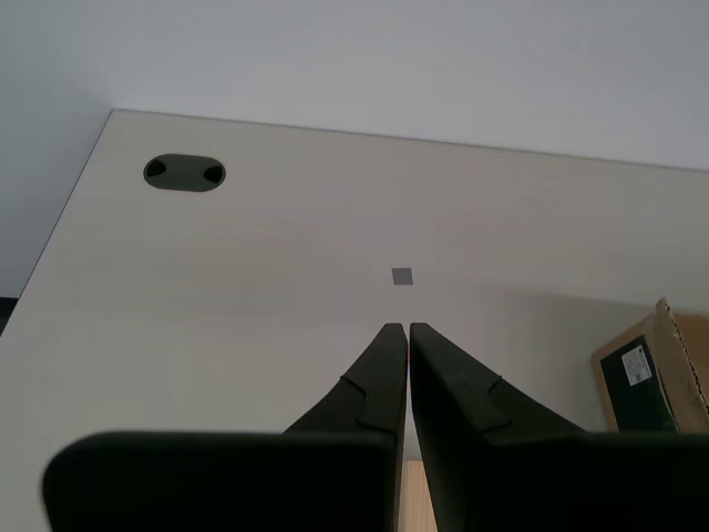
[request] depth from camera for the surface at 472,391
Answer in a sentence.
[reply] The surface at 472,391 has a depth from the camera of 69mm.
[request] So how far away from us is the surface at 42,416 in this picture? Answer in a sentence.
[reply] Seen from the camera, the surface at 42,416 lies at a depth of 381mm.
[request] distance camera the surface at 17,437
Answer in a sentence.
[reply] The camera is separated from the surface at 17,437 by 370mm.
[request] The surface at 533,38 is how far from the camera? Answer in a sentence.
[reply] From the viewpoint of this photo, the surface at 533,38 is 511mm away.
[request] Depth to the surface at 348,274, please. Answer in a sentence.
[reply] Seen from the camera, the surface at 348,274 lies at a depth of 493mm.
[request] Checking: how far is the surface at 506,106 from my camera right now? Answer in a sentence.
[reply] The depth of the surface at 506,106 is 591mm.
[request] Report the depth value at the surface at 24,216. Answer in a sentence.
[reply] From the lens, the surface at 24,216 is about 609mm away.
